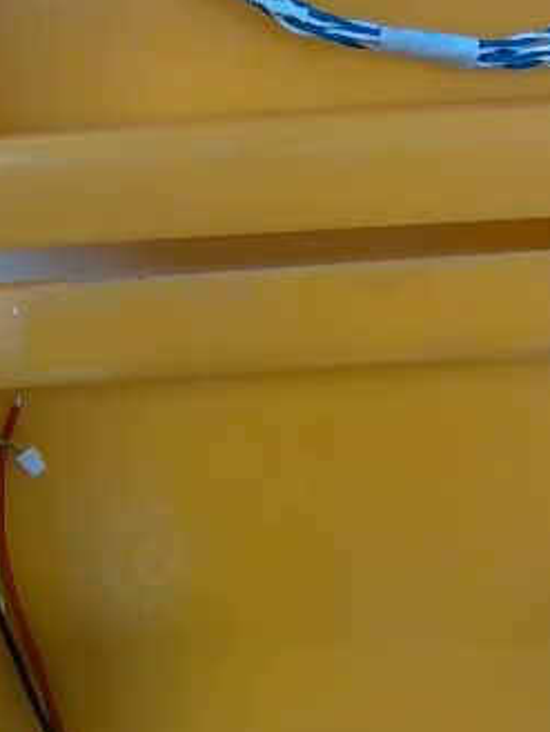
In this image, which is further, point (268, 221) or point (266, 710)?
point (266, 710)

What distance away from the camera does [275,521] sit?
0.207m

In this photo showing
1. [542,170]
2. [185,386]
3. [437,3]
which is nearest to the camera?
[542,170]

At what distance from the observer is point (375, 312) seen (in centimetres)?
13.0

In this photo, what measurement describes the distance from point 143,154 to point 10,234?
0.023 meters

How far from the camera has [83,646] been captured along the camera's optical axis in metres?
0.218

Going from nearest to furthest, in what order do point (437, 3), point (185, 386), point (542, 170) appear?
1. point (542, 170)
2. point (437, 3)
3. point (185, 386)

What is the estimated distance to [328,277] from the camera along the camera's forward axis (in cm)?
13.0

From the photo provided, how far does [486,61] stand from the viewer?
0.590 ft

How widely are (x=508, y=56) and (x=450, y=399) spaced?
7.1 centimetres

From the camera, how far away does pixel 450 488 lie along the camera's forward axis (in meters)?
0.201

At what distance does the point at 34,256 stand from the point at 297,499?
0.307 feet

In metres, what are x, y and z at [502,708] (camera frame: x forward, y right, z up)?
(0.211, 0.058, -0.087)

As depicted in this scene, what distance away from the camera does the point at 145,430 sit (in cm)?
20.5

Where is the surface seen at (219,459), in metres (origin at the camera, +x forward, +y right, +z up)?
(0.205, -0.013, -0.022)

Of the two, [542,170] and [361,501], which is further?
[361,501]

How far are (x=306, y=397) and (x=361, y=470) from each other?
0.071ft

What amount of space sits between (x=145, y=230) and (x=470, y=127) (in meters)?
0.048

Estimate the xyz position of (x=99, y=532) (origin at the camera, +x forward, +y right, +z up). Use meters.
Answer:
(0.212, -0.042, -0.040)

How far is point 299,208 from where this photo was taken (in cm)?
12.8

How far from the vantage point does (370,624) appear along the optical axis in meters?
0.210

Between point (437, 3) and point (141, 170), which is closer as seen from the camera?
point (141, 170)

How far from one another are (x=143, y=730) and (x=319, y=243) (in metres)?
0.150
